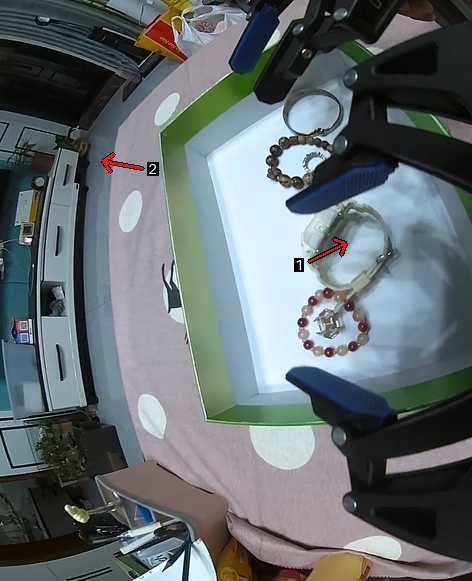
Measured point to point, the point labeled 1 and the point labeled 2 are 205.5 cm apart.
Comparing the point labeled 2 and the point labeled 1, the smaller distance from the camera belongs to the point labeled 1.
